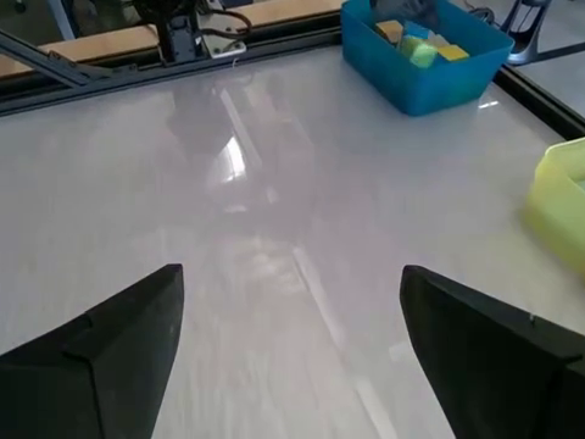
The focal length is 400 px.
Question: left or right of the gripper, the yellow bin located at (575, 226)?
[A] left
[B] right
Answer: B

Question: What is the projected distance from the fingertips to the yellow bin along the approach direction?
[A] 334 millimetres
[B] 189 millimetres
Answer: B

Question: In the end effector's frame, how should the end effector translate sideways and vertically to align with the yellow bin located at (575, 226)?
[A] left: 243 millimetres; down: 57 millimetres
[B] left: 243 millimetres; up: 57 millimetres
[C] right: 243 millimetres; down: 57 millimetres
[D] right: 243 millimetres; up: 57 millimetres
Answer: C

